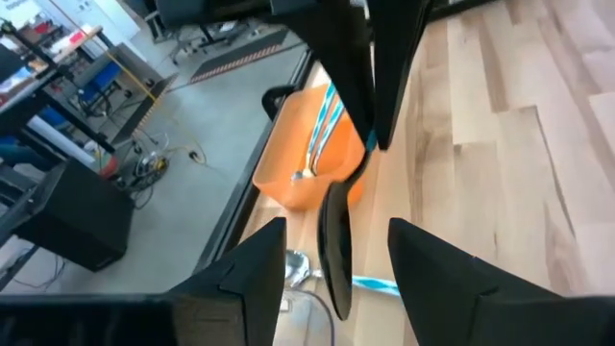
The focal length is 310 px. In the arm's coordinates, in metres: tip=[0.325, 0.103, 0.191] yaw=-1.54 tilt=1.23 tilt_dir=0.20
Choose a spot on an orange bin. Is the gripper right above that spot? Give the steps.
Orange bin: pixel (286, 145)
Spot straight below the gripper: below the picture
Gap right in the picture ~ -0.122 m
Gap up in the picture ~ 0.300 m
Picture right, in the arm's axes = (cos(yaw), sin(yaw)) = (cos(-1.54), sin(-1.54)) = (0.031, -1.000)
Picture up, in the arm's axes = (-sin(yaw), cos(yaw)) = (1.000, 0.031)
Move = gap right * picture right + gap up * picture up = -0.122 * (0.031, -1.000) + 0.300 * (1.000, 0.031) = (0.296, 0.131) m
Goal = tip + move = (0.325, 0.103) + (0.296, 0.131) = (0.621, 0.234) m
Length of the move = sqrt(0.296**2 + 0.131**2) = 0.324 m
Lined up (within 0.02 m)? 0.324 >= 0.02, so no
